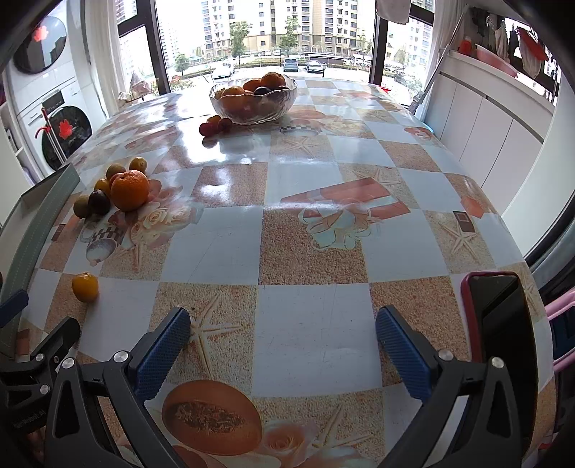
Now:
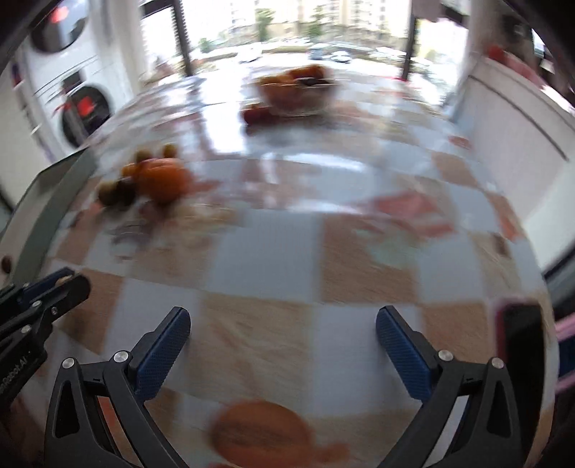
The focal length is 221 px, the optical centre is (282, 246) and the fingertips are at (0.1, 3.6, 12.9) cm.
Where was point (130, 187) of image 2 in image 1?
[103, 199]
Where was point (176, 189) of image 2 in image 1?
[142, 197]
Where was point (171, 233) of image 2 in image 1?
[137, 235]
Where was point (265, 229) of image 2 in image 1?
[217, 225]
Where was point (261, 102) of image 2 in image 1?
[220, 113]
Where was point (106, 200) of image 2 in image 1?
[81, 213]
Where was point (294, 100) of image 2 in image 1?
[250, 109]
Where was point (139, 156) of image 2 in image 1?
[110, 171]
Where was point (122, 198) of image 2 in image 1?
[96, 209]
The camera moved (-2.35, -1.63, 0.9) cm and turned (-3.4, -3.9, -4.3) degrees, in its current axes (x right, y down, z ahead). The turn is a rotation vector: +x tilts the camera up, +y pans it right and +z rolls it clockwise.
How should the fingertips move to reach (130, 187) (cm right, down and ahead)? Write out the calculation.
Same point in image 1: (103, 199)
Lens distortion: too large to triangulate
Depth ≈ 16.2 cm
Right of the camera ≈ -13.8 cm
Down from the camera ≈ -5.3 cm
Offset = (right, down, depth) − fingertips = (-13.8, -5.3, 16.2) − (0.1, 3.6, 12.9) = (-13.9, -8.9, 3.3) cm
Between the fingers? no
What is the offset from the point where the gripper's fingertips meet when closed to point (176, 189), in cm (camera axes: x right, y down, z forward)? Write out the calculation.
Same point in image 1: (142, 197)
Lens distortion: too large to triangulate
Depth ≈ 16.0 cm
Right of the camera ≈ -8.5 cm
Down from the camera ≈ -4.6 cm
Offset = (right, down, depth) − fingertips = (-8.5, -4.6, 16.0) − (0.1, 3.6, 12.9) = (-8.6, -8.2, 3.1) cm
Between the fingers? no
